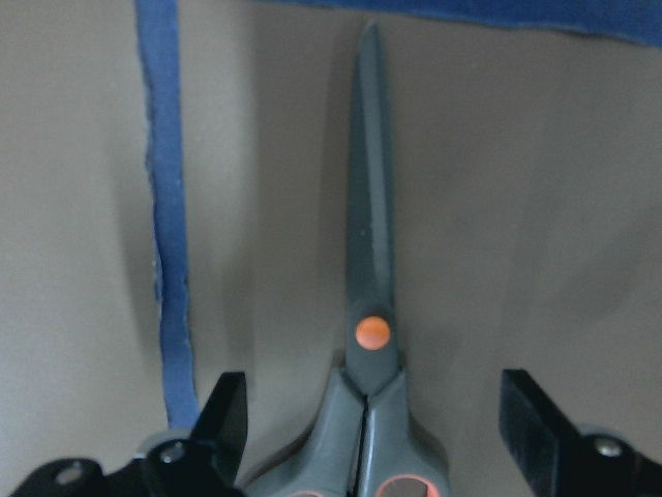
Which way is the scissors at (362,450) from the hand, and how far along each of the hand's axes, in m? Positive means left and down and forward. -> [+0.003, +0.011, +0.000]
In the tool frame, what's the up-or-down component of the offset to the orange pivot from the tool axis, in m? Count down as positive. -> -0.036
